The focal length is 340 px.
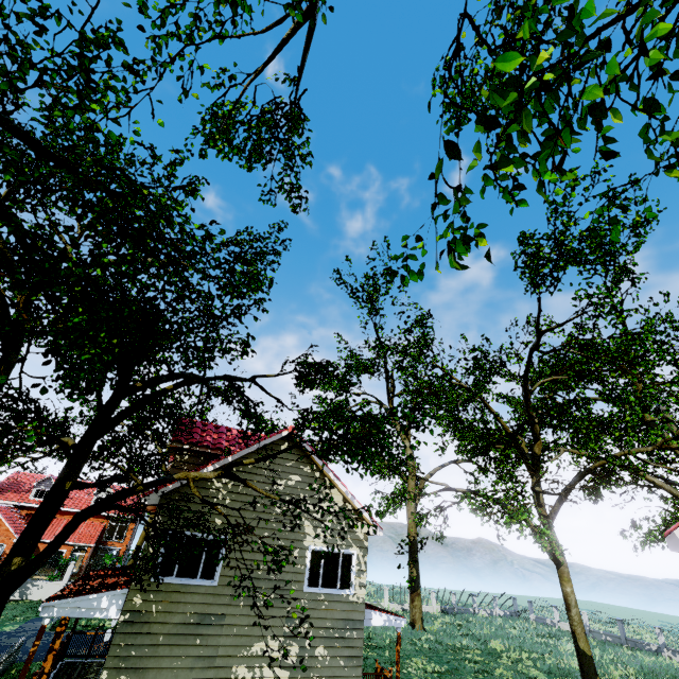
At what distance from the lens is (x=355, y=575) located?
1295 centimetres

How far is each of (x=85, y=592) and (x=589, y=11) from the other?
52.3 ft

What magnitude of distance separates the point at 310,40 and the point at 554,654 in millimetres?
41336

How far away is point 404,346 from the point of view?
874 inches

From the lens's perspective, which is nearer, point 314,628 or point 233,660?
point 233,660

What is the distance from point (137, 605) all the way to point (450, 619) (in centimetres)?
3554

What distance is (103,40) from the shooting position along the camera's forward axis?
650cm

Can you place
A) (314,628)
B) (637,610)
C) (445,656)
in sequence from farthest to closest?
(637,610) → (445,656) → (314,628)

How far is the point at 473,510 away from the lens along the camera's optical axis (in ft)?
57.1

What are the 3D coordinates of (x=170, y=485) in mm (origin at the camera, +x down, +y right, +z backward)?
(4935, -5724, -11484)

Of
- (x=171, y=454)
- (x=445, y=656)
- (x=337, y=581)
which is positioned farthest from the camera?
(x=445, y=656)

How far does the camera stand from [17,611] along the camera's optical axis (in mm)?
22109

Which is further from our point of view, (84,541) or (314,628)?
(84,541)

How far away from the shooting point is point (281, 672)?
35.4 feet

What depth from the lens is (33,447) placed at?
5.94 metres

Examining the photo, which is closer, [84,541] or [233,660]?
[233,660]

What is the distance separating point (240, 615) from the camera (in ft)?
36.0

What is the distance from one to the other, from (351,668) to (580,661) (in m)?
12.9

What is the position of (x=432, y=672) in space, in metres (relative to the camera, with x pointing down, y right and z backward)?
(18.77, 5.24, -19.16)

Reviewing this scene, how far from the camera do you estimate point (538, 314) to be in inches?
678

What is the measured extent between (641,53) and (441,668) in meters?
27.0

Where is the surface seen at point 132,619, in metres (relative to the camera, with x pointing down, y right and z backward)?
(8.15, -6.05, -9.90)

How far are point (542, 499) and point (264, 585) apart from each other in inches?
686
